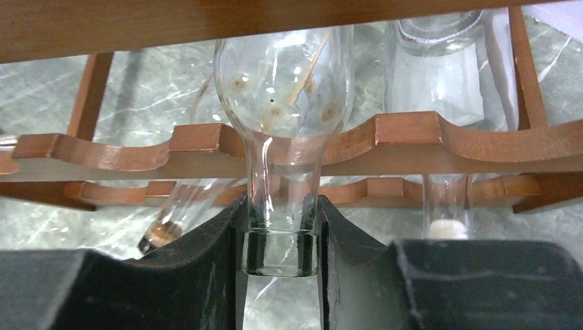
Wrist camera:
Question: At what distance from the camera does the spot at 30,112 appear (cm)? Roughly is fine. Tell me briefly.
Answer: The distance from the camera to the spot at 30,112 is 38 cm.

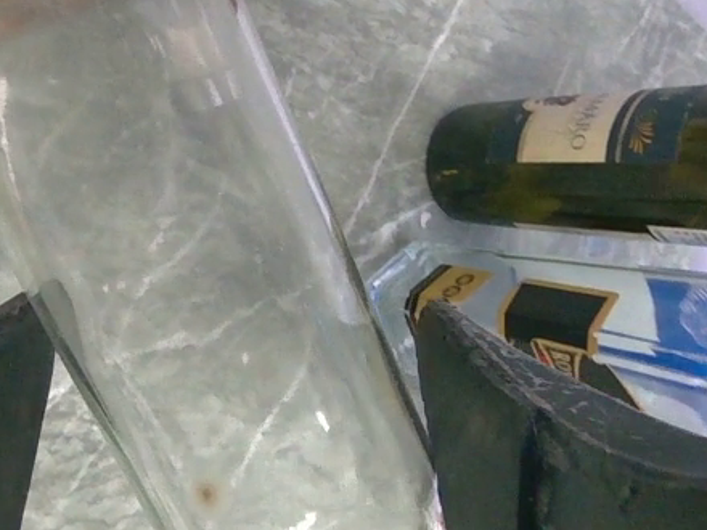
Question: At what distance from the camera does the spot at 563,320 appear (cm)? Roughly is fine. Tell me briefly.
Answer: The distance from the camera to the spot at 563,320 is 31 cm.

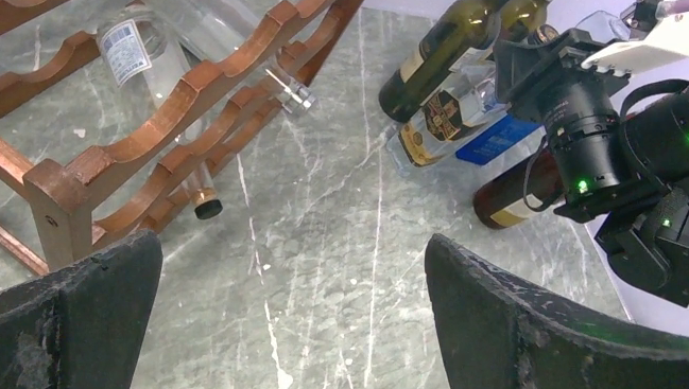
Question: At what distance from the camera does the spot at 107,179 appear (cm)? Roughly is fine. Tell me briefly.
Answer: The distance from the camera to the spot at 107,179 is 24 cm.

